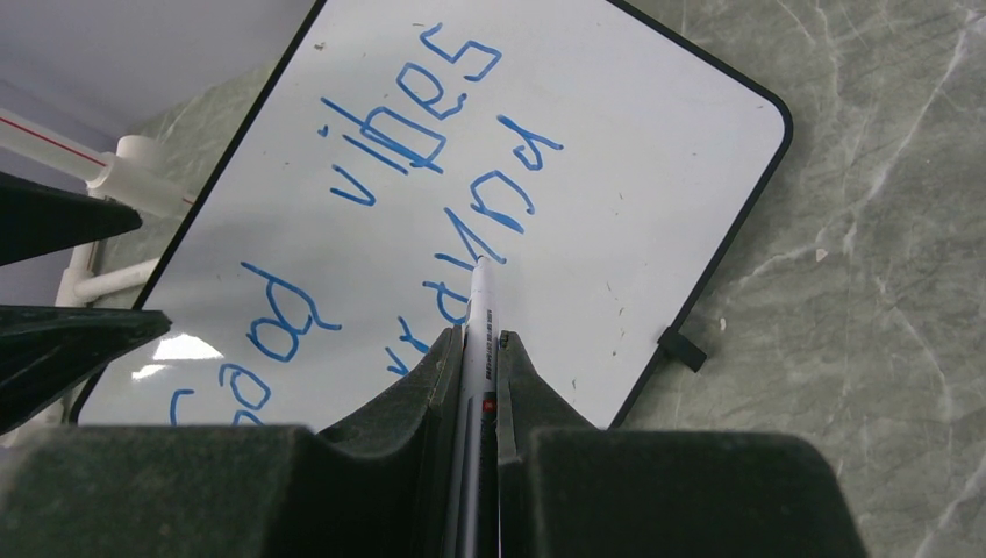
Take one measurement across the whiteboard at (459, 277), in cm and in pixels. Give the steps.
Real size ≈ 29.4 cm
Opposite edges: (234, 142), (635, 383)
Apparent size = √((635 - 234)² + (383 - 142)²) = 468 px
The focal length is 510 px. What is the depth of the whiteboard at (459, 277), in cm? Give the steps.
Distance from the camera = focal length × real size / apparent size = 510 × 29.4 / 468 = 32.0 cm
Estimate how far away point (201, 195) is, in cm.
31.4
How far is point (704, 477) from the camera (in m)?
0.033
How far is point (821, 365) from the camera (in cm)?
30.2
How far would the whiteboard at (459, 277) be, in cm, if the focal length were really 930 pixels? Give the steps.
Distance from the camera = focal length × real size / apparent size = 930 × 29.4 / 468 = 58.4 cm
